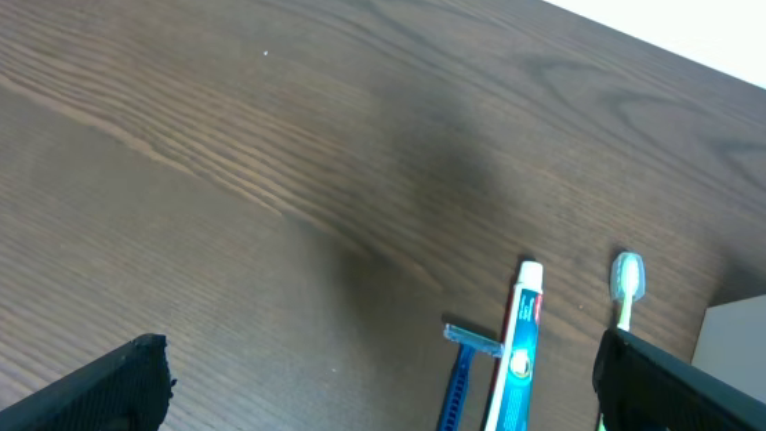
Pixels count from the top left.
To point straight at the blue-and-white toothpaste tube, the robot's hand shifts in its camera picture down.
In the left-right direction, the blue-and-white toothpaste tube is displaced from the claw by 0.090 m right.
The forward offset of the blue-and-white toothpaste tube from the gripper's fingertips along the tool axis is 0.132 m.
